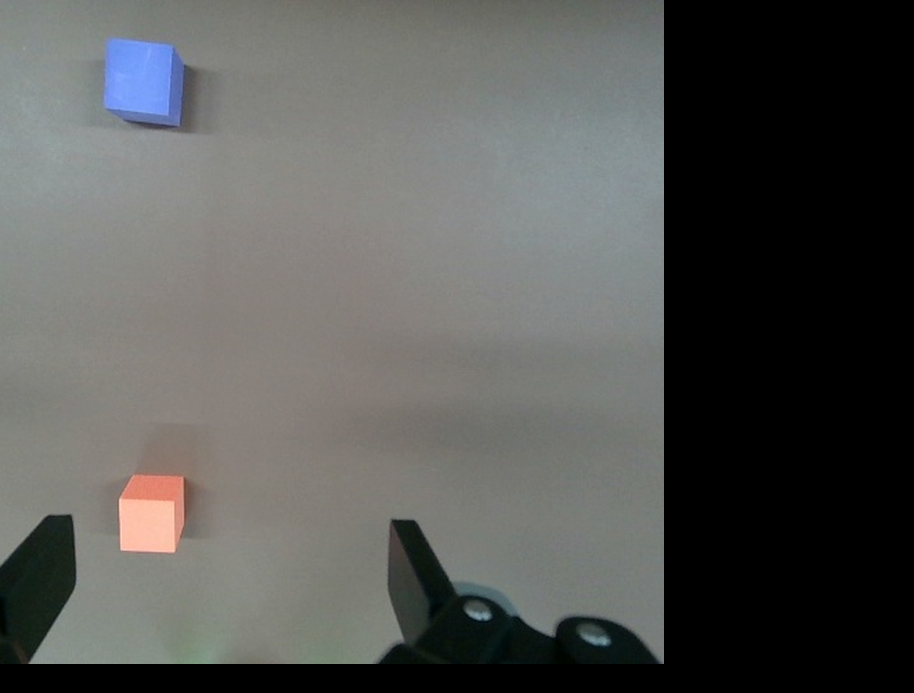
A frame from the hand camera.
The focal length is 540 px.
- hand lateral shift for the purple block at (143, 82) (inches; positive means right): -4.0
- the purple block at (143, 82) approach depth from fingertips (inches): 13.9
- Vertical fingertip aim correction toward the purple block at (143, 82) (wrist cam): up
